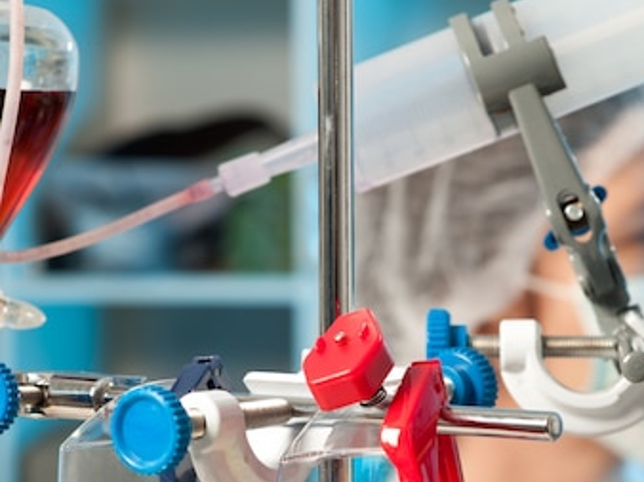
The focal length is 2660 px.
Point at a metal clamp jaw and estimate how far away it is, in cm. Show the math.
Location: (545, 151)
Edge pixels: (492, 6), (618, 322)
Size in the image = √((618 − 492)² + (322 − 6)²) = 340 px
Real size ≈ 12.8 cm
Distance from the camera = focal length × real size ÷ size in the image = 2660 × 12.8 ÷ 340 = 100.1 cm
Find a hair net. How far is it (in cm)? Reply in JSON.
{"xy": [483, 220], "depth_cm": 179.3}
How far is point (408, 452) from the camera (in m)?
0.839
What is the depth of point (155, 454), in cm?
82.7
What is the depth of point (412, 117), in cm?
103.3
